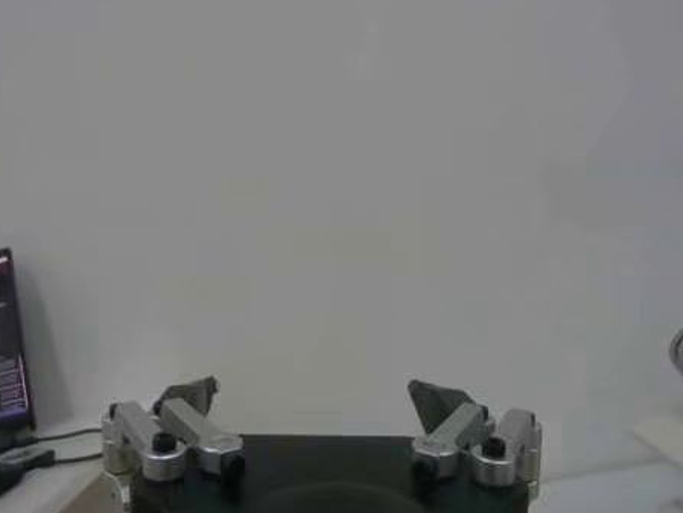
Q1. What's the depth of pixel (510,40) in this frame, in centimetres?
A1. 61.7 cm or so.

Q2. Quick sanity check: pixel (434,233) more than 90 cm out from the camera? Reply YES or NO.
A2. NO.

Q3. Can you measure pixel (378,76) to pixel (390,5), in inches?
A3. It comes to 3.4 in.

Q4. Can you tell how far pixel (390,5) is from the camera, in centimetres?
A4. It's about 62.1 cm away.

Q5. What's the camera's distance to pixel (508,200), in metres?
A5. Somewhere near 0.622 m.

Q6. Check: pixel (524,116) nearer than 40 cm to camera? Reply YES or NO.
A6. NO.

